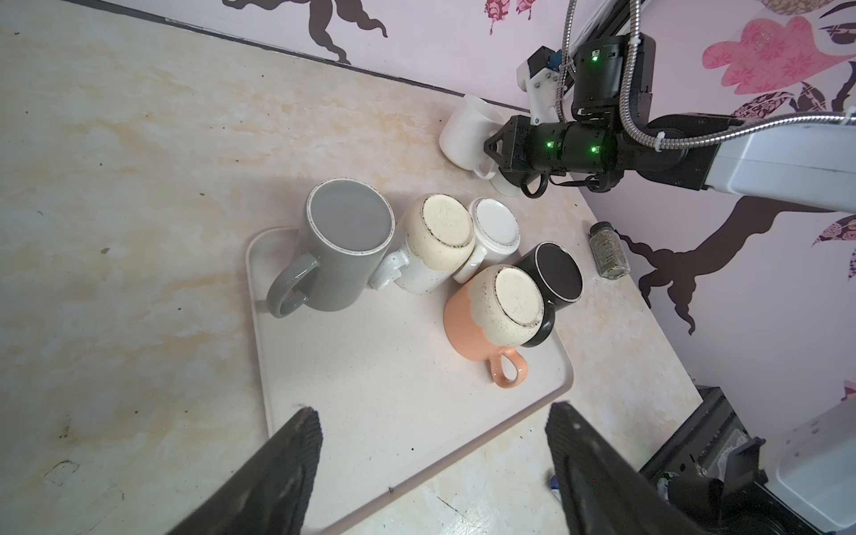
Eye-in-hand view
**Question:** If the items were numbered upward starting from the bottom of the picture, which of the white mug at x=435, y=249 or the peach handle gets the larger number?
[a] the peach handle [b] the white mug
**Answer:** b

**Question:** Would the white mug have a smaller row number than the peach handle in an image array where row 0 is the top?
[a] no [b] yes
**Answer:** b

